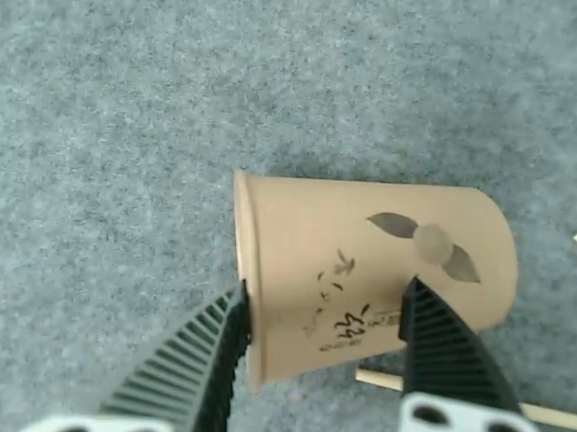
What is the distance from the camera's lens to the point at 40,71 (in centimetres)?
17.7

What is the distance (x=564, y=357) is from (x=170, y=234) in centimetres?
17.7

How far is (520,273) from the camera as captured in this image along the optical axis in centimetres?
18.5

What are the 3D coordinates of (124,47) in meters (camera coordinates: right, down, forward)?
(-0.071, -0.073, 0.183)

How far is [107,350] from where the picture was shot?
17.4 centimetres

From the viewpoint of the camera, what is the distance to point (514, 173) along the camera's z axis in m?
0.195

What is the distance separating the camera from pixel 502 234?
0.163 meters

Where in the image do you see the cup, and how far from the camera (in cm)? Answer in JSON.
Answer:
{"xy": [366, 263], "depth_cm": 13.5}

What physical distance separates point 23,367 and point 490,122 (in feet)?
0.744

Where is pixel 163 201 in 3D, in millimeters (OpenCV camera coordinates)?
(-52, -6, 178)

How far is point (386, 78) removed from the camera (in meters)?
0.194

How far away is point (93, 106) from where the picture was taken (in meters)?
0.180

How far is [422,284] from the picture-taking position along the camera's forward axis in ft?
0.386

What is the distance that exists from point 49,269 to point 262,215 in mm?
100

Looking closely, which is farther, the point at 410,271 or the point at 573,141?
the point at 573,141

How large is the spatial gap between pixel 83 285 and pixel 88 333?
0.065ft
